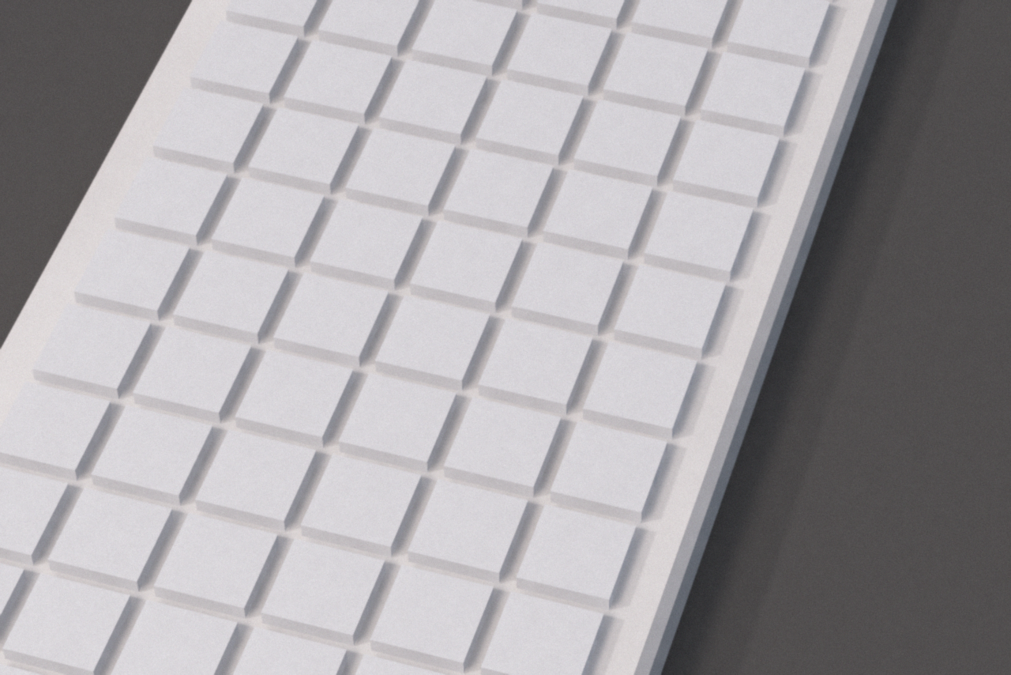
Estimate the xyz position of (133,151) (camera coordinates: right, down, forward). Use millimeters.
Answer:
(-70, -35, 623)

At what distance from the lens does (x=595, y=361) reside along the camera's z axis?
0.59 m

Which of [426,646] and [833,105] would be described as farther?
[833,105]

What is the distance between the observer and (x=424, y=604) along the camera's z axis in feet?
1.80

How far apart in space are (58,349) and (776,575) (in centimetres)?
13.2

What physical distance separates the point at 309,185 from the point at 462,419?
0.06m

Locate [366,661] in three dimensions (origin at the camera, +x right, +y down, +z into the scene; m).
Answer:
(-0.023, 0.052, 0.542)

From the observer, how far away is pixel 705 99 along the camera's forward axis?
2.049 ft

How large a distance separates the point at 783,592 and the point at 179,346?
11.4 cm

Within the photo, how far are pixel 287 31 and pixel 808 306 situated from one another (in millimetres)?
115

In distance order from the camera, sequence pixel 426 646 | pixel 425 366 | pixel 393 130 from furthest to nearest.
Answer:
pixel 393 130 → pixel 425 366 → pixel 426 646

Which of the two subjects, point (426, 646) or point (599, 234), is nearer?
point (426, 646)

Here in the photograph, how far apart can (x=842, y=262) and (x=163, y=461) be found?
13.6 centimetres

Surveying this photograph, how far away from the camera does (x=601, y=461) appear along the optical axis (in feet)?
1.86

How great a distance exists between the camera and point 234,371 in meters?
0.58

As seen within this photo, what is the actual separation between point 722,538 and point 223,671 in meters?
0.09

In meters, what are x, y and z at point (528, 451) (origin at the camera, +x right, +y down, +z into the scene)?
(0.004, 0.019, 0.570)

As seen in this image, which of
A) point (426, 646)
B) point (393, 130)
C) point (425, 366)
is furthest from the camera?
point (393, 130)

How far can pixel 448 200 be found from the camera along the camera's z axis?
609 millimetres

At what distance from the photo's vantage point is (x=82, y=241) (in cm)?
60.8

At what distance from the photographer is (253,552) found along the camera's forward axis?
0.56m

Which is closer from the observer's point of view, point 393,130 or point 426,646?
point 426,646

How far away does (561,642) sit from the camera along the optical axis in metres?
0.54
